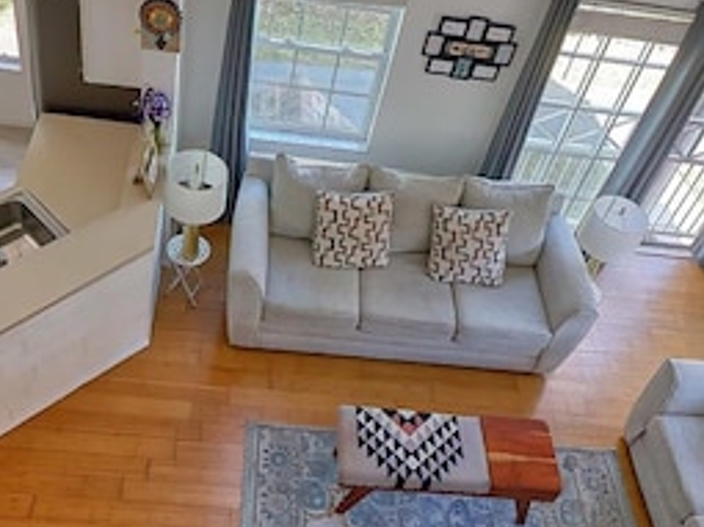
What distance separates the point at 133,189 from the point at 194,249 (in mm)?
640

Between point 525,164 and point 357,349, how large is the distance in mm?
1985

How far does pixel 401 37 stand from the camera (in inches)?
215

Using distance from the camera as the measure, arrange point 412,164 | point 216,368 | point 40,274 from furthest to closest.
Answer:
point 412,164, point 216,368, point 40,274

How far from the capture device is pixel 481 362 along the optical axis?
5.55 metres

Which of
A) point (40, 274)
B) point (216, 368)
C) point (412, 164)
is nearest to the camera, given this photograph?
point (40, 274)

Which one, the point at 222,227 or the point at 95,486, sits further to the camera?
the point at 222,227

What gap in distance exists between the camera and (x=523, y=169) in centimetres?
636

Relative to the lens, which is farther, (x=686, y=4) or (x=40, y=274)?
(x=686, y=4)

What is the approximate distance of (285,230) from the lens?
5506 mm

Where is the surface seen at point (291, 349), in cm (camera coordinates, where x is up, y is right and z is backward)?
(-54, -39, -540)

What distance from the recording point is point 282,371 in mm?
5316

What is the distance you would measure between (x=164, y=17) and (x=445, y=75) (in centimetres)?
202

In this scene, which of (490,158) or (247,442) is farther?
(490,158)

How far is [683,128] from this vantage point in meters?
5.86

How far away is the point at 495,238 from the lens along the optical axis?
5.48 meters

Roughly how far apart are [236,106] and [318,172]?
0.71 meters

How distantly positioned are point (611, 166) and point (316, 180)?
232cm

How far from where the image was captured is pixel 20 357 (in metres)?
4.33

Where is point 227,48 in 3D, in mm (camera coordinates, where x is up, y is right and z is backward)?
(1326, -771, -5300)

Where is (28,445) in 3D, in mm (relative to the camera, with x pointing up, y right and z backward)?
(-982, -1747, -4619)

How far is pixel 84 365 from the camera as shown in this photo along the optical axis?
191 inches

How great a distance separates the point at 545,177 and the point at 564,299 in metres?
1.33
